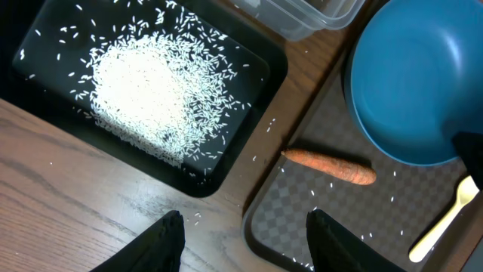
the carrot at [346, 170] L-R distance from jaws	Right 126 millimeters
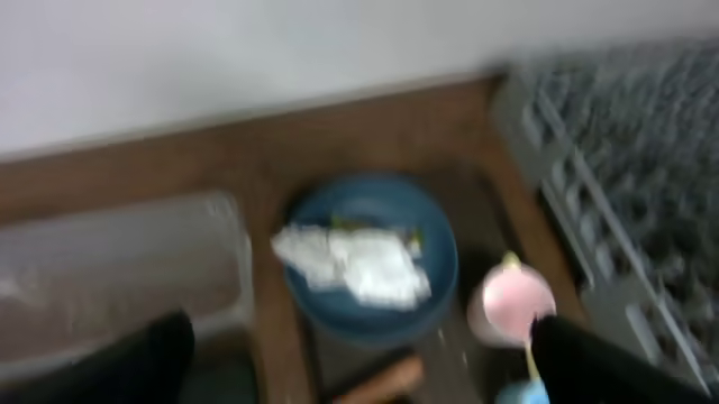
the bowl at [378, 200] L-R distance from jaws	Right 20 millimeters
